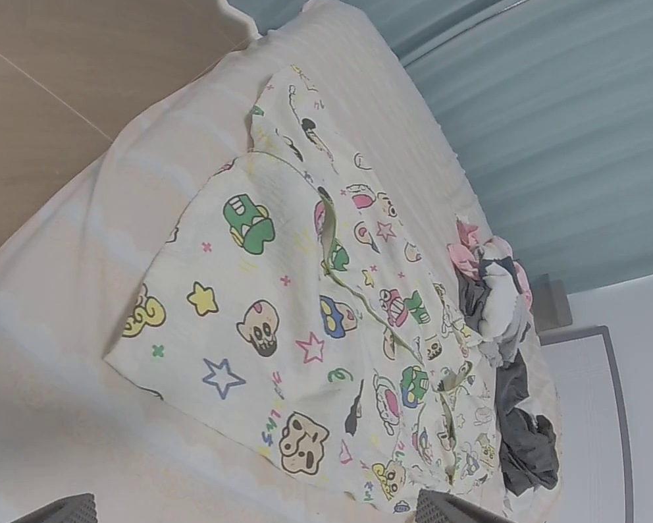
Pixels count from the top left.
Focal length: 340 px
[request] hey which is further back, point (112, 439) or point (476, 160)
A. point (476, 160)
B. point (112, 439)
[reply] A.
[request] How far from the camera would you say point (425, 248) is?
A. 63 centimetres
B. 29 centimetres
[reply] A.
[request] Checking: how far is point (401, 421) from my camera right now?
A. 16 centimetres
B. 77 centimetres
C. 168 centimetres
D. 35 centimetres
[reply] D.
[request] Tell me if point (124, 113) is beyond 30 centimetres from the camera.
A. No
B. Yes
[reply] B.
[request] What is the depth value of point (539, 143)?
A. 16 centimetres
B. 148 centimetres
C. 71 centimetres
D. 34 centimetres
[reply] B.
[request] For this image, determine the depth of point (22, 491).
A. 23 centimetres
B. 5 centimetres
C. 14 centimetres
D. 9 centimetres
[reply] D.
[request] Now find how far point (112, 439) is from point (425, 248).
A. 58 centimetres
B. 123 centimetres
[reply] A.
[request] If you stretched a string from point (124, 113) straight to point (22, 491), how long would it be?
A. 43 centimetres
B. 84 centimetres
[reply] B.
